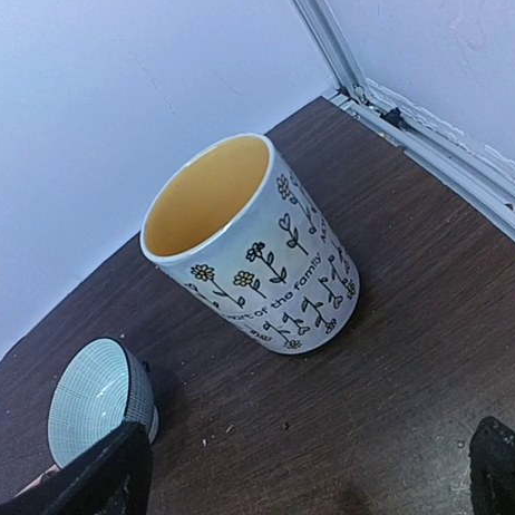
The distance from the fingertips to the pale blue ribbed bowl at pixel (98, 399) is 262 mm.
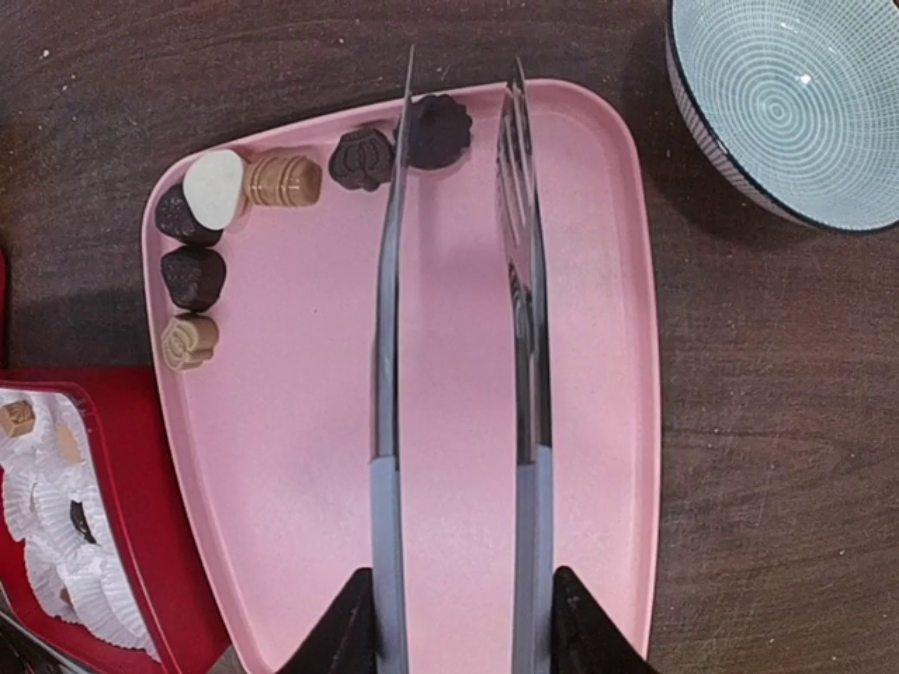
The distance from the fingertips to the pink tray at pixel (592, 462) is 105 mm.
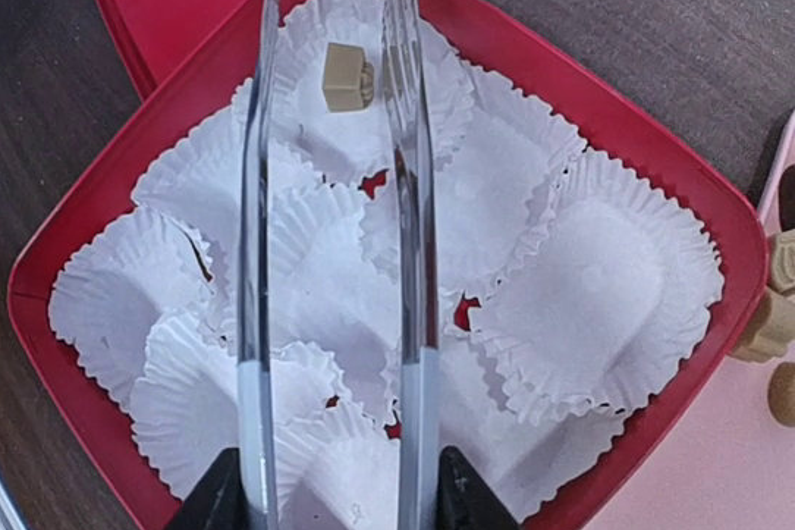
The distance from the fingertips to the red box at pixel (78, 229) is 135 mm.
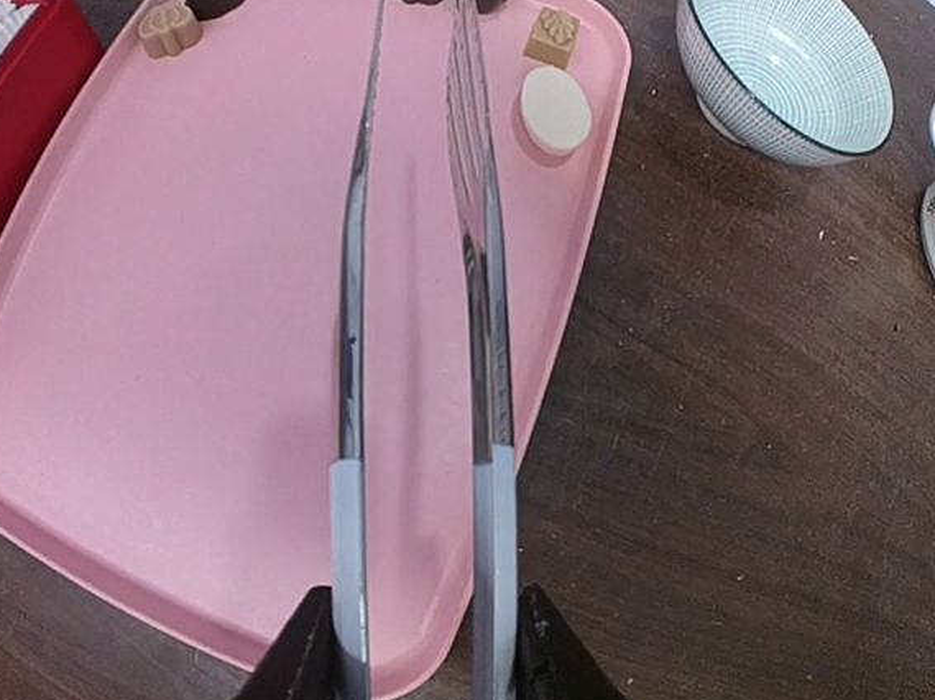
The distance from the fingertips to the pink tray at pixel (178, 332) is 142 mm.
